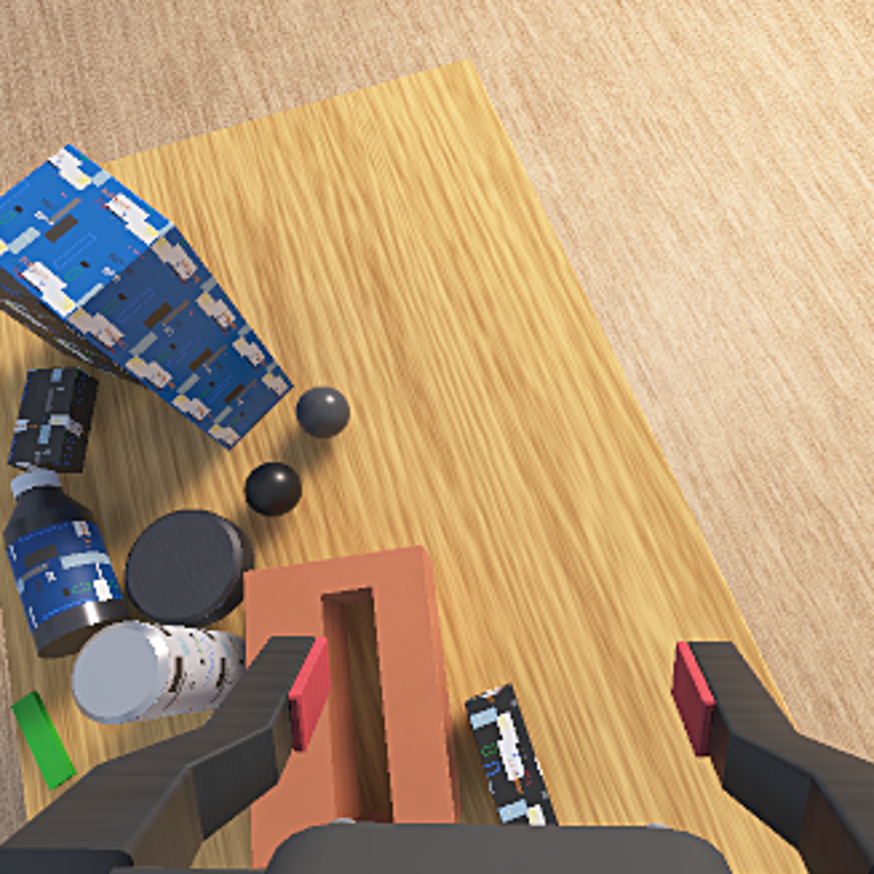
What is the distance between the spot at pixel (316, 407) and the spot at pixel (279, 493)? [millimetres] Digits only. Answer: 71
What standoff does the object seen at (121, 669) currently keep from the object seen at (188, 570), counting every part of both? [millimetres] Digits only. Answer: 7
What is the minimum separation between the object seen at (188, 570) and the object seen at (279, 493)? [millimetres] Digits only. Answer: 18
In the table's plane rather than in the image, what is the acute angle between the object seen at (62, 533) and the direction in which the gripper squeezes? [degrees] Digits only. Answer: 60
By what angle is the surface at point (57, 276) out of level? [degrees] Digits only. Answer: 0
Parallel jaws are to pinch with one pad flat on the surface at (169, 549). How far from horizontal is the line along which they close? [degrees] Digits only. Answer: 90
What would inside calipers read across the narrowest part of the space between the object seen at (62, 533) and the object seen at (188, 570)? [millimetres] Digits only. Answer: 7
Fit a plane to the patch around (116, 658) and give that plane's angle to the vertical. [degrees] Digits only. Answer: 90
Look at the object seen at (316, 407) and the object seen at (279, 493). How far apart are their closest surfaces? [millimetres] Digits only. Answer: 30
